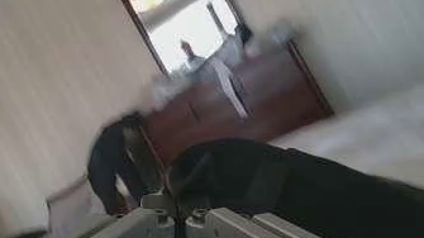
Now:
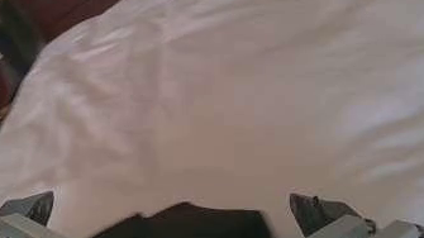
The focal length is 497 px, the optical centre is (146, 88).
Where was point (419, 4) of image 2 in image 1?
out of view
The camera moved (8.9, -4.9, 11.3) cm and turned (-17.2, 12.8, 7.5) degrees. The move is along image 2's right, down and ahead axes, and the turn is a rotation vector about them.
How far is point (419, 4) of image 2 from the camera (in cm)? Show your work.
Same point in image 1: out of view, so can't triangulate
Depth ≈ 55.8 cm
